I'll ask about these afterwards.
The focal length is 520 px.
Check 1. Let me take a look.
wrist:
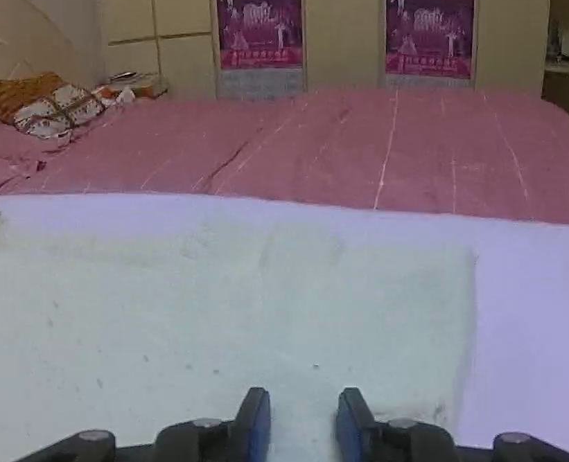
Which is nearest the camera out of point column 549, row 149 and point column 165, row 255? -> Point column 165, row 255
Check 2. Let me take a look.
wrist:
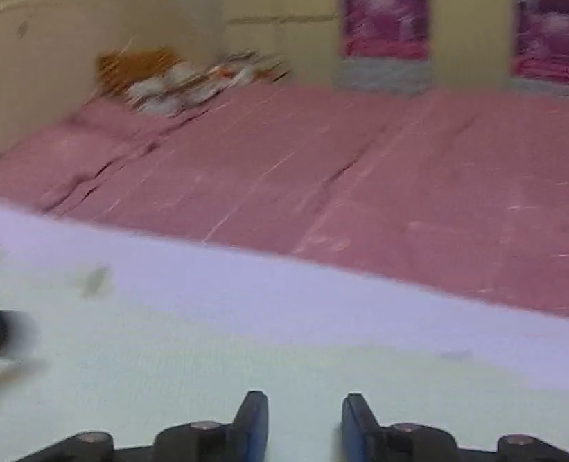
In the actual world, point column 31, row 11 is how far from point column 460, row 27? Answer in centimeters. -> About 164 centimeters
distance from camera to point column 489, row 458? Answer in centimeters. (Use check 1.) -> About 8 centimeters
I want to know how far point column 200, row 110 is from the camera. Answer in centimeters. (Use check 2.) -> About 166 centimeters
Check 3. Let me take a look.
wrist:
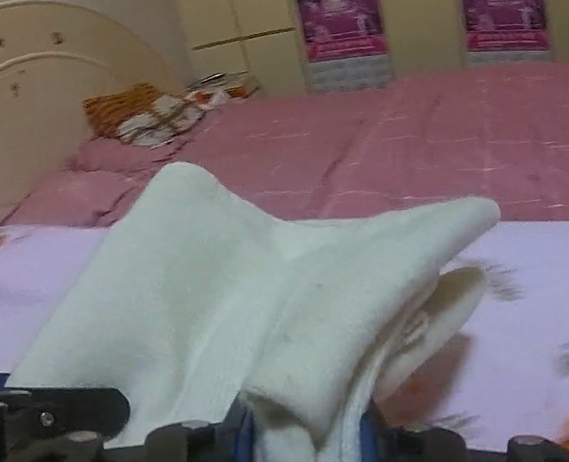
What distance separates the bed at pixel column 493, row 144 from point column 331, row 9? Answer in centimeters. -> About 142 centimeters
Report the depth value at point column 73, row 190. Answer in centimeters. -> About 143 centimeters
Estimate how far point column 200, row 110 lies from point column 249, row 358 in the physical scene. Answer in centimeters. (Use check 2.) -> About 157 centimeters
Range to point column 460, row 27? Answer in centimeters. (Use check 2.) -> About 197 centimeters
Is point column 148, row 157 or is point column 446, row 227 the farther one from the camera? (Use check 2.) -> Point column 148, row 157
